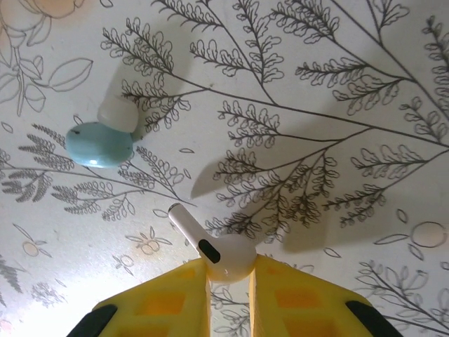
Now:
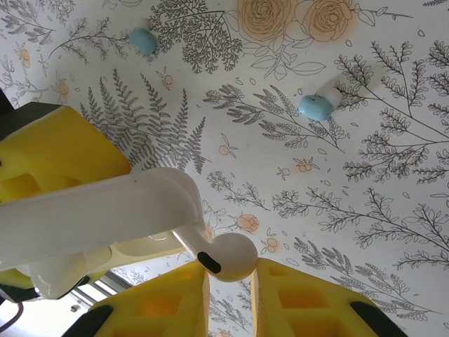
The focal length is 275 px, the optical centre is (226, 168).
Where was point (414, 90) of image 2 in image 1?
[258, 50]
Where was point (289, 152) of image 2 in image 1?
[115, 228]
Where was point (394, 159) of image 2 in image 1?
[282, 193]
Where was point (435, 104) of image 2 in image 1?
[307, 65]
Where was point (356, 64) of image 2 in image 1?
[137, 36]
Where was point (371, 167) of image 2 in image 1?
[250, 219]
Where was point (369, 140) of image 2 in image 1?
[224, 172]
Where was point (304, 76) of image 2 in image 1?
[70, 91]
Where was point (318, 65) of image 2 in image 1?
[80, 64]
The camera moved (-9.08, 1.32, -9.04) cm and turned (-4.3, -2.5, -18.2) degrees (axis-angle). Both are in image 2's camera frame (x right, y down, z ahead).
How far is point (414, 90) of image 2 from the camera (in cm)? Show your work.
Same point in image 1: (258, 50)
Lens distortion: small
Corrected for the turn = (258, 50) rotated by (4.3, 2.5, 18.2) degrees = (312, 43)
Disparity in x = 312 − 414 = -102 px
Pixels from centre = 312 − 226 = 86 px
Depth = (focal length × move right − pixels from centre × move ahead) ÷ disparity = (275 × (-9.08) − 86 × (-9.04)) ÷ (-102) = (-2497 − (-777.44)) ÷ (-102) = -1719.56 ÷ (-102) = 16.9 cm
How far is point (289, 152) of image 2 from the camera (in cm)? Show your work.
Same point in image 1: (115, 228)
Lens distortion: small
Corrected for the turn = (115, 228) rotated by (4.3, 2.5, 18.2) degrees = (120, 172)
Disparity in x = 120 − 289 = -169 px
Pixels from centre = 120 − 226 = -106 px
Depth = (focal length × move right − pixels from centre × move ahead) ÷ disparity = (275 × (-9.08) − (-106) × (-9.04)) ÷ (-169) = (-2497 − 958.24) ÷ (-169) = -3455.24 ÷ (-169) = 20.4 cm
